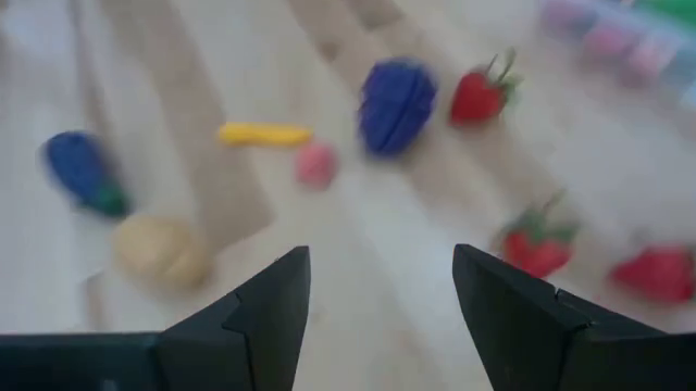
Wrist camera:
What's the along-axis gap between the gripper tips and the strawberry seen at x=656, y=273?
About 5.9 cm
Can you confirm the strawberry seen at x=656, y=273 lies to the right of the end effector?
Yes
Homework: given the wrist camera view, must the robot's hand move up or down to point directly at the strawberry seen at x=656, y=273?
Down
